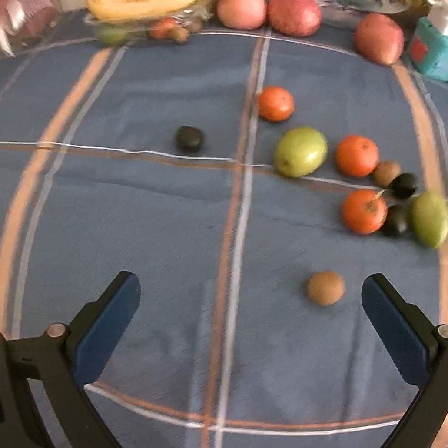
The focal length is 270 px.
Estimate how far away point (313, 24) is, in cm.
32.1
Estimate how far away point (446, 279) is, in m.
0.199
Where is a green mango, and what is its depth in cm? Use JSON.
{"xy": [431, 217], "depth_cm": 19.9}
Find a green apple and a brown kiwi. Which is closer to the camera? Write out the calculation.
Green apple: pixel (300, 152), depth ≈ 21.7 cm
Brown kiwi: pixel (325, 288), depth ≈ 18.0 cm
Compare the depths: 18.0 < 21.7
Closer: brown kiwi
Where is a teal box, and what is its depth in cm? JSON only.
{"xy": [438, 54], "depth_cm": 29.6}
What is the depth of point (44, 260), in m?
0.187
